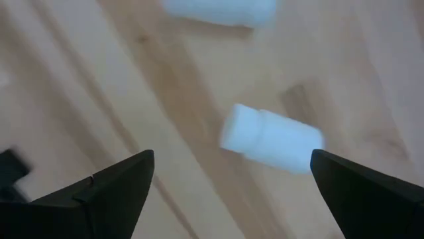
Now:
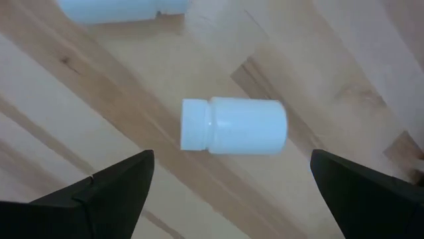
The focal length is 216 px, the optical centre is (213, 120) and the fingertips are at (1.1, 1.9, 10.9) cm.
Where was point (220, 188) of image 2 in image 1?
[239, 191]
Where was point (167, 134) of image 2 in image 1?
[208, 130]
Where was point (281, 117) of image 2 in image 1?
[317, 144]
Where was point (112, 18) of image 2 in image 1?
[203, 18]
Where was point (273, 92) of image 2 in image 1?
[311, 119]
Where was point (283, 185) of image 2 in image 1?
[293, 204]
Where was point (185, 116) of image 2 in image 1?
[237, 120]
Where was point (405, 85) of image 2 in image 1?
out of view
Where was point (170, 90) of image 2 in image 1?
[224, 92]
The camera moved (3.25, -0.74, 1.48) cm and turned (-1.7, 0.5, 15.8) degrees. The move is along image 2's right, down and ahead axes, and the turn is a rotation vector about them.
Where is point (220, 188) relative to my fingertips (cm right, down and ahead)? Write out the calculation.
Match in image 1: (239, 191)
Lens distortion: small
Corrected for the turn = (239, 191) rotated by (1.7, -0.5, -15.8) degrees = (254, 175)
Parallax in x = 254 - 220 = 34 px
Pixels from centre = 254 - 213 = 41 px
Depth = (focal length * move right - pixels from centre * move ahead) / parallax = (216 * 3.25 - 41 * 1.48) / 34 = (702 - 60.68) / 34 = 641.32 / 34 = 18.9 cm
Right of the camera = (x - centre x) * depth / focal length = (220 - 213) * 18.9 / 216 = 0.6 cm
Down from the camera = (y - centre y) * depth / focal length = (188 - 120) * 18.9 / 216 = 5.9 cm
Offset = (right, down, depth) - fingertips = (0.6, 5.9, 18.9) - (1.1, 1.9, 10.9) = (-0.5, 4.0, 8.0) cm
Between the fingers? no
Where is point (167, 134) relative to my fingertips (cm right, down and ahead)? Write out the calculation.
Match in image 1: (208, 130)
Lens distortion: small
Corrected for the turn = (208, 130) rotated by (1.7, -0.5, -15.8) degrees = (208, 125)
Parallax in x = 208 - 167 = 41 px
Pixels from centre = 208 - 213 = -5 px
Depth = (focal length * move right - pixels from centre * move ahead) / parallax = (216 * 3.25 - (-5) * 1.48) / 41 = (702 - (-7.4)) / 41 = 709.4 / 41 = 17.3 cm
Right of the camera = (x - centre x) * depth / focal length = (167 - 213) * 17.3 / 216 = -3.7 cm
Down from the camera = (y - centre y) * depth / focal length = (134 - 120) * 17.3 / 216 = 1.1 cm
Offset = (right, down, depth) - fingertips = (-3.7, 1.1, 17.3) - (1.1, 1.9, 10.9) = (-4.8, -0.8, 6.4) cm
Between the fingers? no
